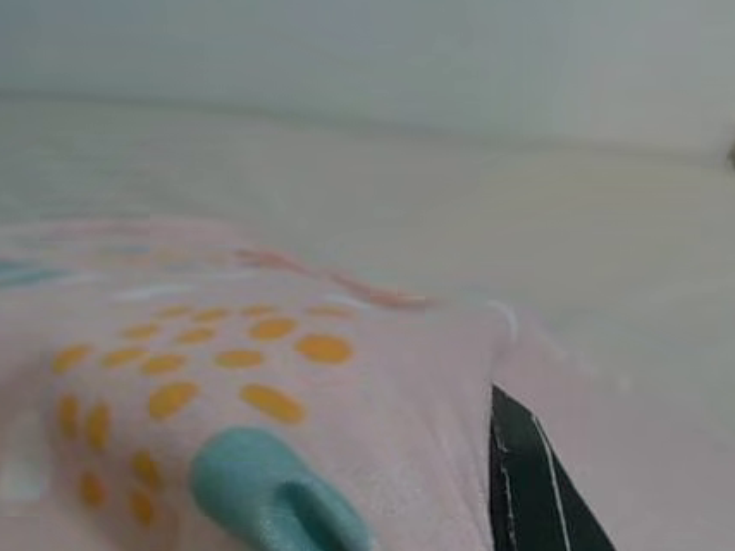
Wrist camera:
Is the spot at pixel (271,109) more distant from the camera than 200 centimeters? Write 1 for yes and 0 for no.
0
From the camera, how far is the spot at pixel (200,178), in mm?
806 millimeters from the camera.
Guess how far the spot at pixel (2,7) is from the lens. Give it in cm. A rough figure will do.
Approximately 90 centimeters.
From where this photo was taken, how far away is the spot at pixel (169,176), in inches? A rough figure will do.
It's about 32 inches away.
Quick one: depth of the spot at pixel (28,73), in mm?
Close to 941 millimeters.
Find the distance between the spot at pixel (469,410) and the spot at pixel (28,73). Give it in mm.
Looks like 1013 millimeters.
